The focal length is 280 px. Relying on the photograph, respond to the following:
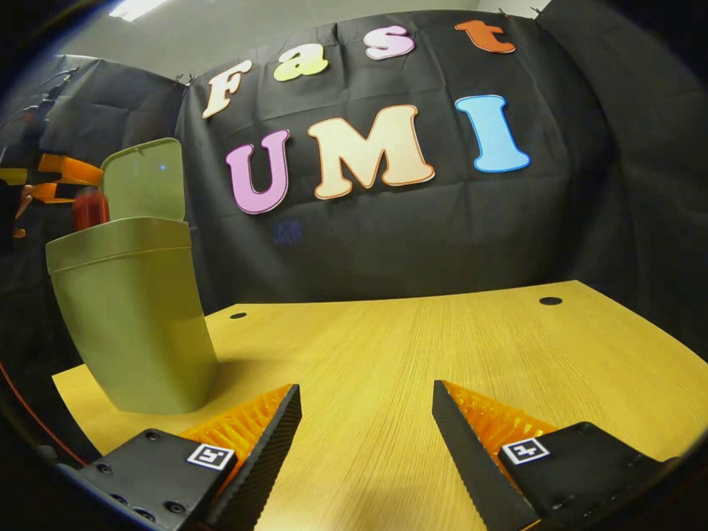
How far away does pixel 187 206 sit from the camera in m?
1.003

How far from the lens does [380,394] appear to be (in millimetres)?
298

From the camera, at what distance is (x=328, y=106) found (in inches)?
30.06

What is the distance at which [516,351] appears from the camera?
1.078 ft

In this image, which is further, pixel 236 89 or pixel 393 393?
pixel 236 89

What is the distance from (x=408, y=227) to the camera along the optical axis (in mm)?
714

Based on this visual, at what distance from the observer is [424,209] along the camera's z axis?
692 millimetres

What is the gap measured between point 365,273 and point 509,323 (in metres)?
0.430

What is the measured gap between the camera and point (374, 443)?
20.3 cm

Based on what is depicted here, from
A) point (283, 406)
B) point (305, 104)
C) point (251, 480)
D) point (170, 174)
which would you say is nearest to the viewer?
point (251, 480)

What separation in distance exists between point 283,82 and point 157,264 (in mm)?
958

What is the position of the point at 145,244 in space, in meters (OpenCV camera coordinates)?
(-0.227, -0.031, 0.243)

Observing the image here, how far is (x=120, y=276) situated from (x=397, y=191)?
0.652 m

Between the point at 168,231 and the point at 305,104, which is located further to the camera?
the point at 305,104

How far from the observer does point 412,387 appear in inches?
11.89

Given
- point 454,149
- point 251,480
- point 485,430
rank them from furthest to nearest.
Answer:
point 454,149 > point 485,430 > point 251,480

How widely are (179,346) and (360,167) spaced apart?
0.659m

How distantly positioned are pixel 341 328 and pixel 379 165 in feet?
1.618

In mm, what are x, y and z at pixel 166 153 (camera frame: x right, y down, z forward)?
(-326, -230, 371)

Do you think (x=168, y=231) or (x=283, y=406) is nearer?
(x=283, y=406)

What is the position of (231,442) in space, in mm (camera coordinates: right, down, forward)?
(-48, 76, 79)

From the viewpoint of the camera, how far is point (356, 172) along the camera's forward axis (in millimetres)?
739

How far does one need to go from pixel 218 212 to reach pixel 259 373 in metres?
0.775
